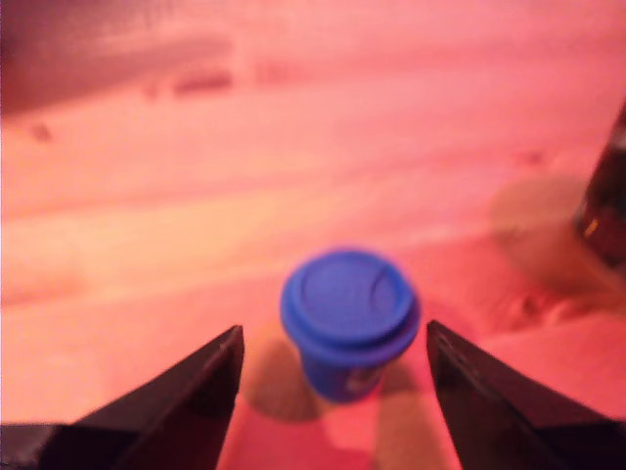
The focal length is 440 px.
What depth would a depth sensor at the camera report for the small blue plastic coffee capsule @ (349, 320)? Answer in cm. Just the number.
10.4
Camera distance of the point at (520, 73)? Answer in cm. Just the number.
28.7
what is distance between the small blue plastic coffee capsule @ (349, 320) and the point at (298, 438)
Answer in cm. Just the number.
4.5
please estimate depth for the point at (298, 438)
Answer in cm. Just the number.
12.7
Is the point at (534, 56) more than 10 cm from where the picture was taken?
Yes
How far does the point at (289, 305) lie from the point of view of this shot? Answer in cm. Just the number.
11.0
distance from camera to the point at (430, 344)? Answer in cm. Just the number.
12.6
